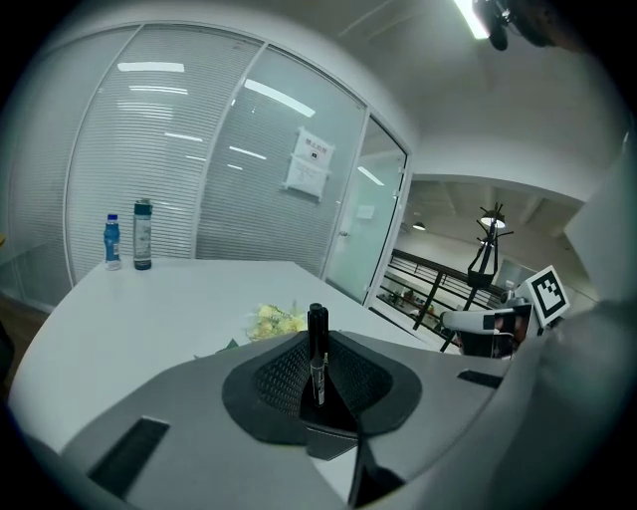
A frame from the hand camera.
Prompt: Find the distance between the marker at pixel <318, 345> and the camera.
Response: About 10.2 cm.

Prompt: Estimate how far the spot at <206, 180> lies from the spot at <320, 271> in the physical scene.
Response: It comes to 118.8 cm.

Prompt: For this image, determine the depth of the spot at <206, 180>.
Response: Approximately 74.5 cm.

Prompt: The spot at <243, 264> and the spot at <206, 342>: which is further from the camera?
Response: The spot at <243, 264>.

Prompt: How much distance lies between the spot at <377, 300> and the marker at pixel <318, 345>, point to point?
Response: About 255.4 cm, straight-line.

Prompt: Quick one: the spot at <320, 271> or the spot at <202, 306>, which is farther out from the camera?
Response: The spot at <320, 271>, by depth.

